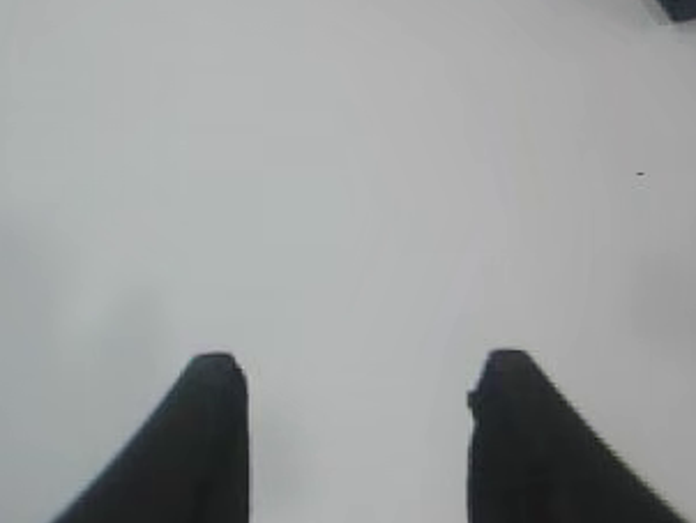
From the camera, how far is pixel (409, 155)? Report lengths in inches. Answer in JSON.
Answer:
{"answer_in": 15.0}
i need the depth for pixel (171, 521)
Report lengths in inches. Answer in JSON.
Answer:
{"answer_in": 3.4}
Report the depth value at pixel (397, 498). Report lengths in inches. Answer in JSON.
Answer:
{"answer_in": 12.6}
Pixel (519, 150) — depth? Report lengths in inches. Answer in JSON.
Answer:
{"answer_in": 14.9}
What's the camera's distance to pixel (17, 296)? Report lengths in inches. Answer in JSON.
Answer:
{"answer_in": 14.3}
Find the distance between pixel (681, 353) and the camera. Report lengths in inches. Answer in JSON.
Answer:
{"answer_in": 13.2}
Estimate depth: pixel (26, 392). Report lengths in inches. Answer in JSON.
Answer:
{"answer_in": 13.6}
How far does pixel (409, 155) sit from pixel (681, 353)? Report lengths in inches. Answer in JSON.
Answer:
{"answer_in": 4.3}
